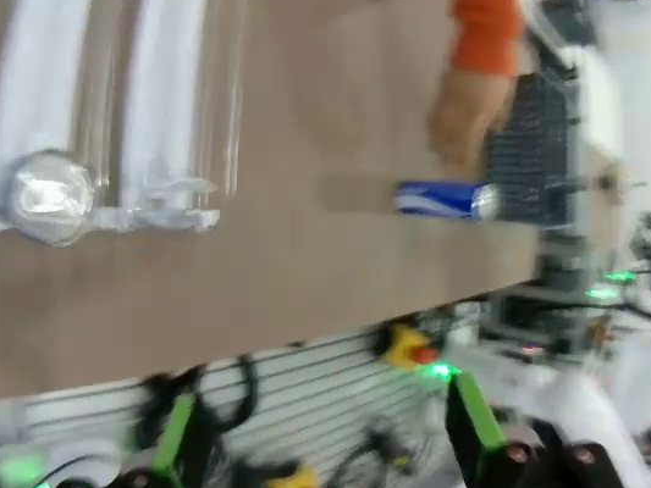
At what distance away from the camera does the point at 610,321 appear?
2582 millimetres

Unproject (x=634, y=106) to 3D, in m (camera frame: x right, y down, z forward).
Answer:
(2.661, -1.192, 3.040)

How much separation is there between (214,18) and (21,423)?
0.512 m

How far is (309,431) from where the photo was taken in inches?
29.37

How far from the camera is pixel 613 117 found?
2.529 meters

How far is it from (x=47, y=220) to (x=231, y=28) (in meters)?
0.307

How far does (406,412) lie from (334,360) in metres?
0.298

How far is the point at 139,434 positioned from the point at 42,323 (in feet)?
0.887

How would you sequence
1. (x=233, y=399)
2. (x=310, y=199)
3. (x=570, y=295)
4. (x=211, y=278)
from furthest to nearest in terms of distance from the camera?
(x=570, y=295) > (x=233, y=399) > (x=310, y=199) > (x=211, y=278)

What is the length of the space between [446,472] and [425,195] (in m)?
0.942

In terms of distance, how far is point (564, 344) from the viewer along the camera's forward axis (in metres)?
2.392

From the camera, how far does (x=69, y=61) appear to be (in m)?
0.304

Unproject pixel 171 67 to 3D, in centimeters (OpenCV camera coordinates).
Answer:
(-14.1, -16.4, 37.2)

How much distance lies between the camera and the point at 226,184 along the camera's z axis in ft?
1.429

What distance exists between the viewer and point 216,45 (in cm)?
40.8

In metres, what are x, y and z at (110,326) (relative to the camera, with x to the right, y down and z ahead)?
(-0.194, 0.074, 0.364)

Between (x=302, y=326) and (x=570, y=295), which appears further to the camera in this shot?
(x=570, y=295)

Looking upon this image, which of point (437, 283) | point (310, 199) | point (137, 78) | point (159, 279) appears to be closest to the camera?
point (137, 78)

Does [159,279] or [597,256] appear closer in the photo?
[159,279]

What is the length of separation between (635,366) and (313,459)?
9.168ft

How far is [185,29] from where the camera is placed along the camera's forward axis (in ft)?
1.234

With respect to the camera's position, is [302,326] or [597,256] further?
[597,256]

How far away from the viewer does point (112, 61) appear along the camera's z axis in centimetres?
33.6
